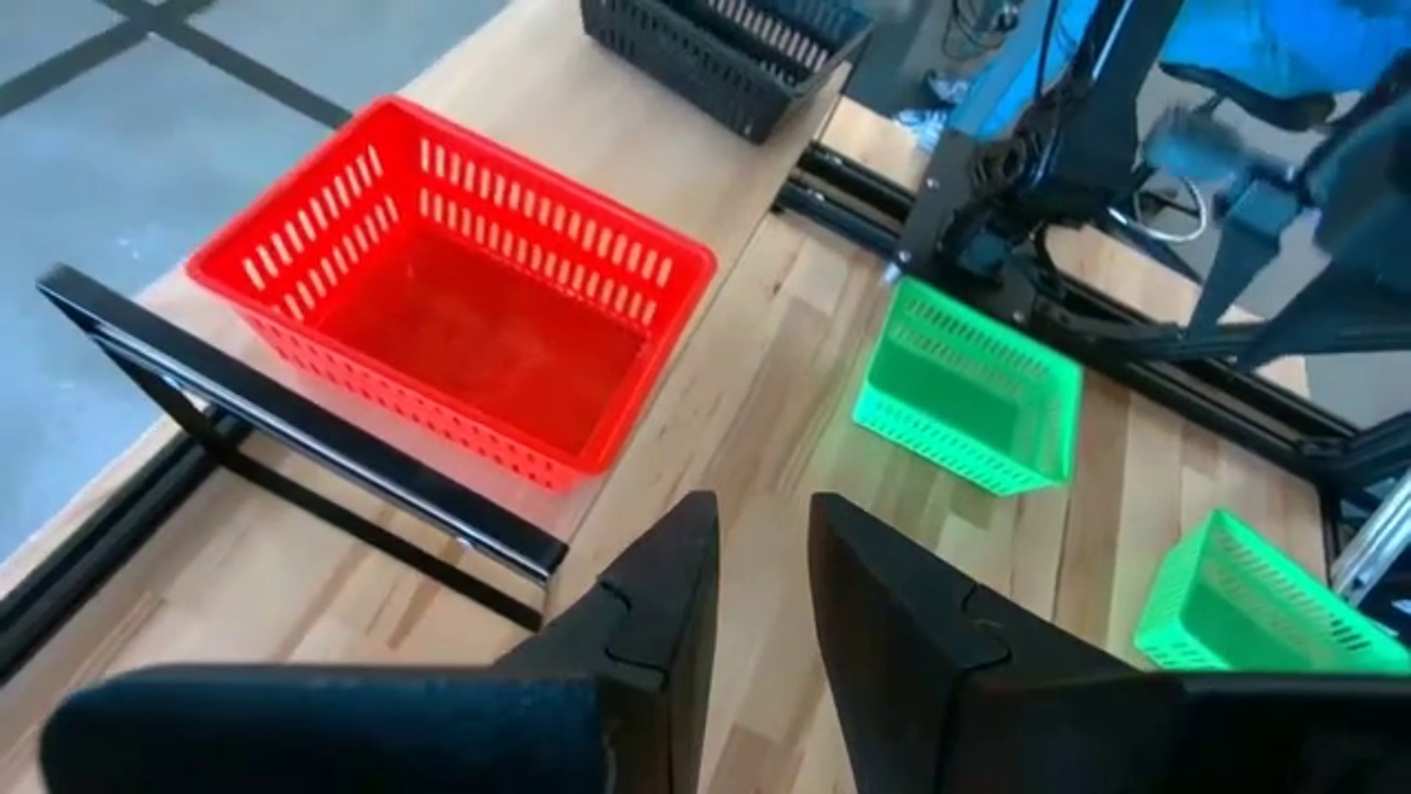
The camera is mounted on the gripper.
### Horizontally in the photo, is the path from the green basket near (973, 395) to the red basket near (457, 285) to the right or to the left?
Left

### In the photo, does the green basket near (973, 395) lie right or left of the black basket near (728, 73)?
Right

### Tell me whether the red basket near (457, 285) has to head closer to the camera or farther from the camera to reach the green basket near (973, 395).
Farther

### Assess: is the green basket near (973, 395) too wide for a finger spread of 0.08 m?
Yes

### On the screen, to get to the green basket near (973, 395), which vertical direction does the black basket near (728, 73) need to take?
Down

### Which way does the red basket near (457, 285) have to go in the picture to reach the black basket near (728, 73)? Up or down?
Up

